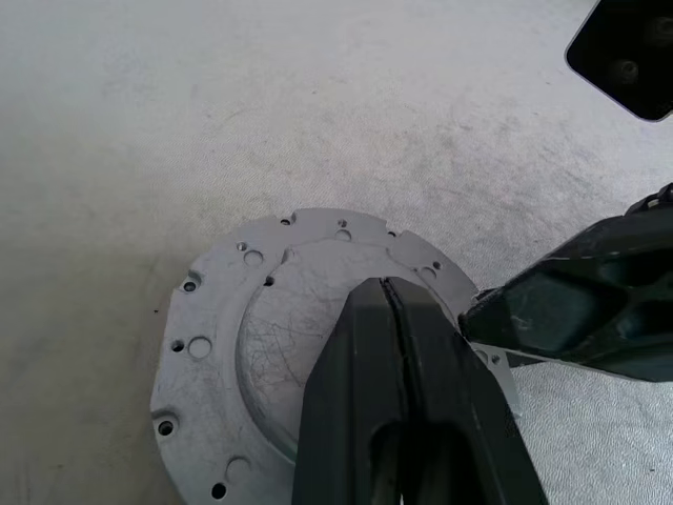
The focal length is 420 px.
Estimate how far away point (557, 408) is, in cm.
14.5
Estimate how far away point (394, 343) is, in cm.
7.1
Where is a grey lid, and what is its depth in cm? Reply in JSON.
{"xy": [264, 338], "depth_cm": 9.2}
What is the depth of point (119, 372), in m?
0.117
